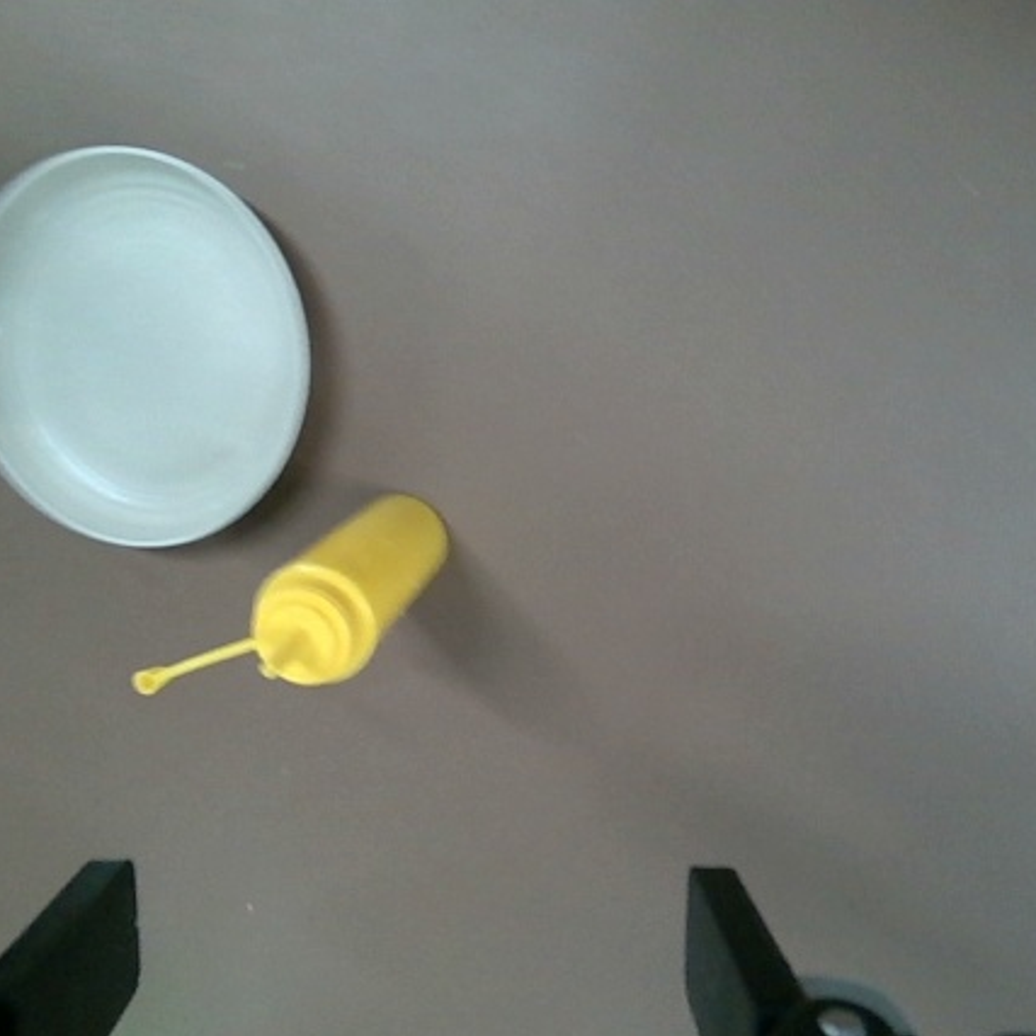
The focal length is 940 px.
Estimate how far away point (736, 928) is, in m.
0.126
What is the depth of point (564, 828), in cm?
50.6
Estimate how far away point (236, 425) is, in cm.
48.8
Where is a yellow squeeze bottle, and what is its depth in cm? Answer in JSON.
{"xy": [326, 607], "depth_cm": 34.0}
